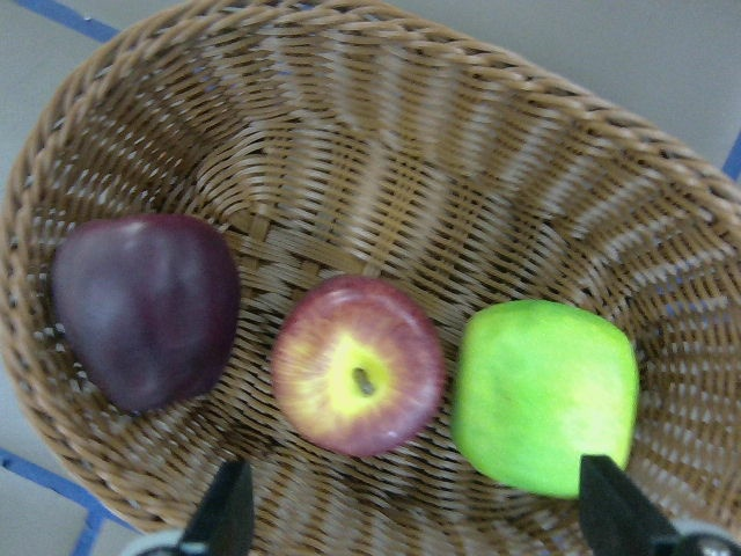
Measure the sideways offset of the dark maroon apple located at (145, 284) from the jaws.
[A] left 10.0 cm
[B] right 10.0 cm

[A] left 10.0 cm

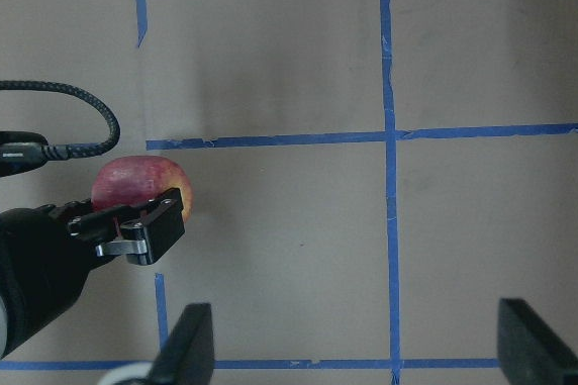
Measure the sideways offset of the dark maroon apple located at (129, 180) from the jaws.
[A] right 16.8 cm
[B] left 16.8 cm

[B] left 16.8 cm

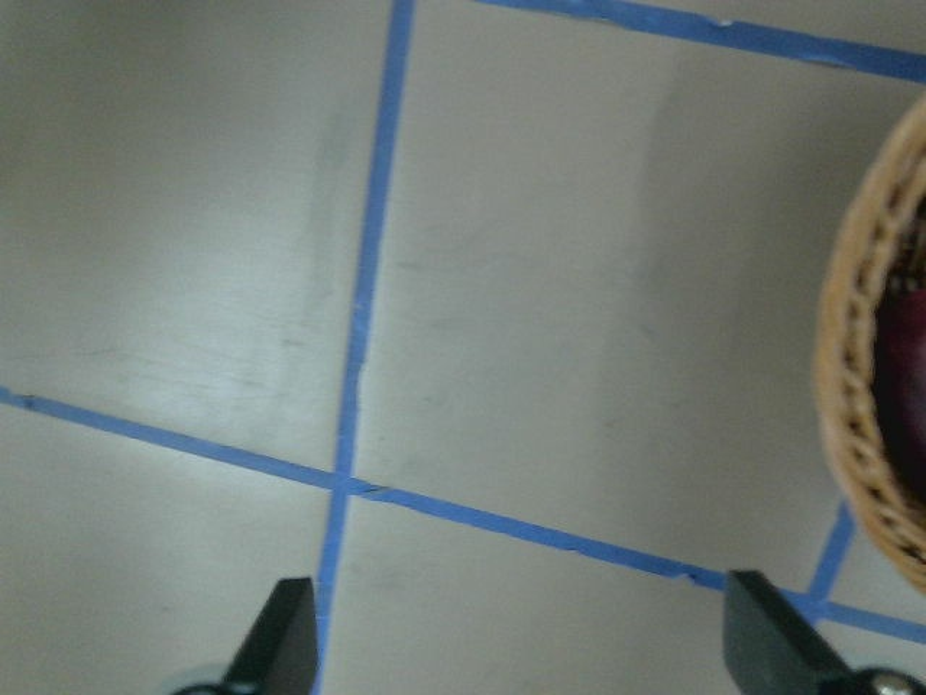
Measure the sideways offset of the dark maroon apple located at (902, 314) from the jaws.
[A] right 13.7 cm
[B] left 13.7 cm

[A] right 13.7 cm

